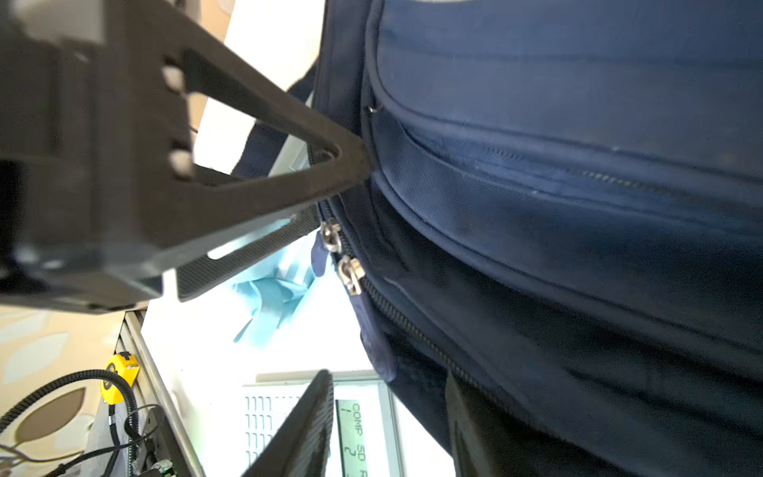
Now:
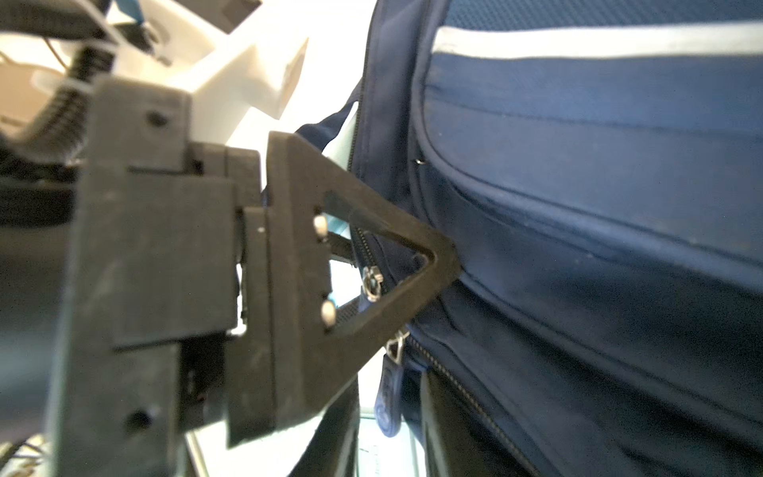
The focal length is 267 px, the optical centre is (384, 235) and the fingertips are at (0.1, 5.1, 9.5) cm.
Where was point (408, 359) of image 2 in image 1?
[376, 310]
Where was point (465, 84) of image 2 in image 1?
[417, 27]
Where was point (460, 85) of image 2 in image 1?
[412, 29]
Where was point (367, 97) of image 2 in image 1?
[326, 54]
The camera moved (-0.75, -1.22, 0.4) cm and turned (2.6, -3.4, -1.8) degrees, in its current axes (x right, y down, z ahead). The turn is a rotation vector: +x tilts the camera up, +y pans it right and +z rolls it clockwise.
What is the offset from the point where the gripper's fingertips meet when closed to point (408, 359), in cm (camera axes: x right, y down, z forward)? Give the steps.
In image 1: (376, 310)
Lens distortion: small, but non-square pixels can throw off triangulation
Depth by eye ≈ 11.2 cm
Right of the camera ≈ 1.0 cm
Down from the camera ≈ 4.8 cm
Offset = (right, down, depth) - fingertips = (1.0, 4.8, 11.2) - (0.1, 5.1, 9.5) = (0.9, -0.3, 1.7) cm
If I closed now, would that point be between the fingertips? no
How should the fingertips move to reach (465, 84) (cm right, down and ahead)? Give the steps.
In image 1: (417, 27)
Lens distortion: small, but non-square pixels can throw off triangulation
Depth by eye ≈ 9.4 cm
Right of the camera ≈ 2.8 cm
Down from the camera ≈ -5.0 cm
Offset = (right, down, depth) - fingertips = (2.8, -5.0, 9.4) - (0.1, 5.1, 9.5) = (2.7, -10.1, -0.1) cm
If I closed now, would that point be between the fingertips? no
